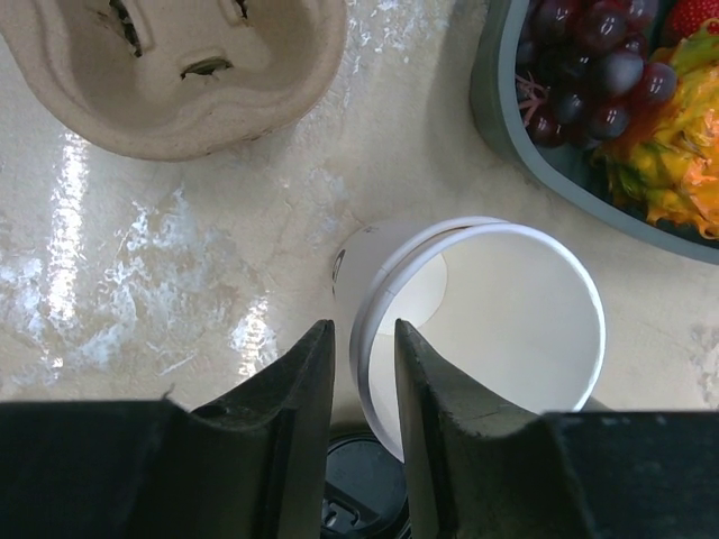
(1) what depth is the point at (616,291) at
I need it in millimeters. No need to be exact.
Solution: 311 mm
(2) Need depth of the point at (184,310) from the camera. I need it in millimeters. No need to be exact.
Solution: 237 mm
(3) The point at (238,88) or the point at (336,204): which one is farther away from the camera?
Solution: The point at (336,204)
(4) Calculate the distance from the point at (518,325) to the point at (616,291). I need it in millimeters. No need to be exact.
Solution: 175 mm
(5) If you measured from the camera, would the point at (154,376) or the point at (647,84) be closer?
Solution: The point at (647,84)
(6) From this vantage point, how far off is the point at (518,325)? I need it in millimeters. No need to be exact.
Solution: 179 mm
